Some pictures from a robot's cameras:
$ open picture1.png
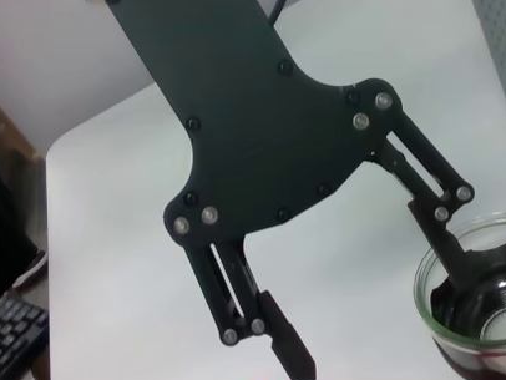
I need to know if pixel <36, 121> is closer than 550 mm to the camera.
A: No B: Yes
A
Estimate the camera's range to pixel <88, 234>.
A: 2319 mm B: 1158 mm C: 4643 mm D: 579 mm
D
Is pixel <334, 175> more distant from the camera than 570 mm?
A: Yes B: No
B
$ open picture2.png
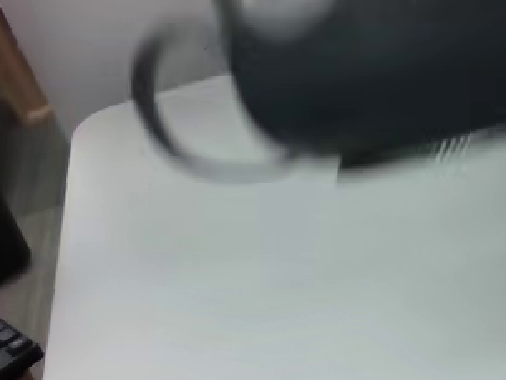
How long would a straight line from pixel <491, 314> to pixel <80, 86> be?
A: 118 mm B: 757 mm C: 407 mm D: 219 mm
C
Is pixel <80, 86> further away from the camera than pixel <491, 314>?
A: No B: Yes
B
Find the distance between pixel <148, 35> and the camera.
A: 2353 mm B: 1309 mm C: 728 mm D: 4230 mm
C
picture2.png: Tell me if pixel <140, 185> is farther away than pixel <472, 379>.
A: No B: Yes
B
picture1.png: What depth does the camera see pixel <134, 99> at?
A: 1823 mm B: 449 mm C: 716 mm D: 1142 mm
C
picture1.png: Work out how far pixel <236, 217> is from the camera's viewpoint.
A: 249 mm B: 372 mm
A
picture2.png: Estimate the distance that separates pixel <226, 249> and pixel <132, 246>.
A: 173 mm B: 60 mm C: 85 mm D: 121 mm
B
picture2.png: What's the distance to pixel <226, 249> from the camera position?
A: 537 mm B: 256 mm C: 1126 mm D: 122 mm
A
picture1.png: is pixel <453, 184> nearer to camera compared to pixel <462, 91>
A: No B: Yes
B
